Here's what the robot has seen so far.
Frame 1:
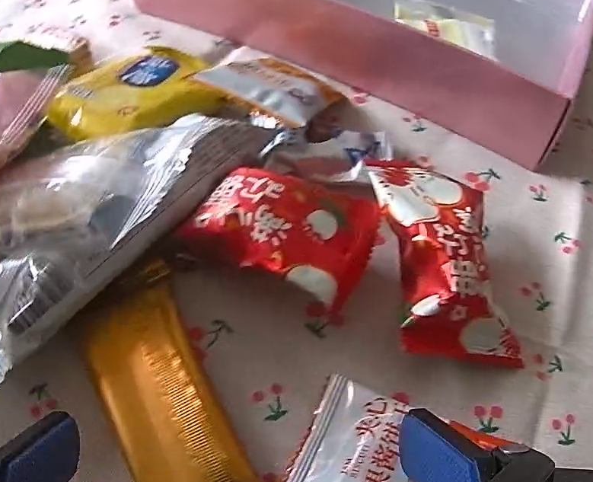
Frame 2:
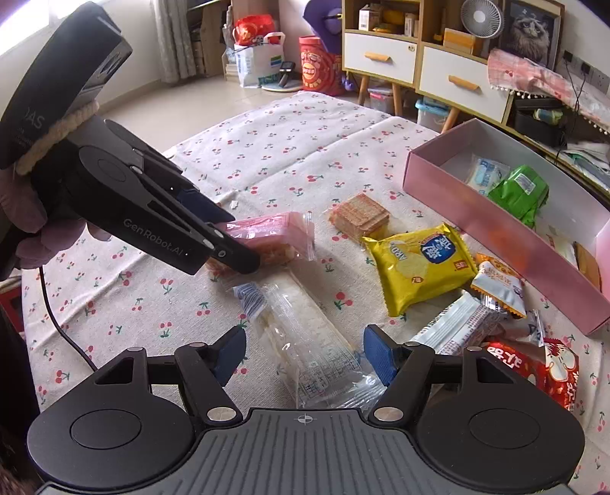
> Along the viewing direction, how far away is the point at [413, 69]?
86.9 centimetres
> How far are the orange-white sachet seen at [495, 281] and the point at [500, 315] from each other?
2.7 centimetres
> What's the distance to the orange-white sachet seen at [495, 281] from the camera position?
17.2 centimetres
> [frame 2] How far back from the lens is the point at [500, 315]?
15.6 centimetres
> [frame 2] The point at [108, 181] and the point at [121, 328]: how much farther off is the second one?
8.8 centimetres
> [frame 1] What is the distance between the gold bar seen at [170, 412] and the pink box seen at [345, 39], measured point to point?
18.8 centimetres
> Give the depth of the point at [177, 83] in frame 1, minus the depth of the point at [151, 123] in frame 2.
-117.0 centimetres
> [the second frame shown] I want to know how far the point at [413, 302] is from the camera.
17.8 centimetres
